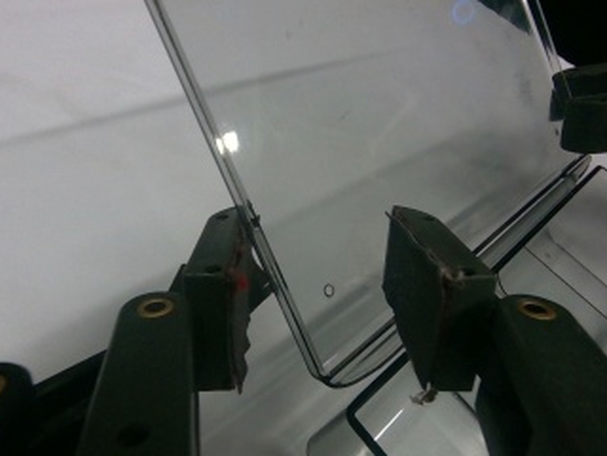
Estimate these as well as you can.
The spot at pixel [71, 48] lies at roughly 8 inches from the camera.
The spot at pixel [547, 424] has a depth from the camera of 2 inches.
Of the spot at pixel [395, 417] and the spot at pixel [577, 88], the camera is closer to the spot at pixel [395, 417].
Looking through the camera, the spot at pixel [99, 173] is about 7 inches away.
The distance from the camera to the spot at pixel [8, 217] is 6 inches.
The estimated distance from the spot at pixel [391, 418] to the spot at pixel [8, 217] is 6 inches.
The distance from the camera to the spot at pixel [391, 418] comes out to 5 inches.
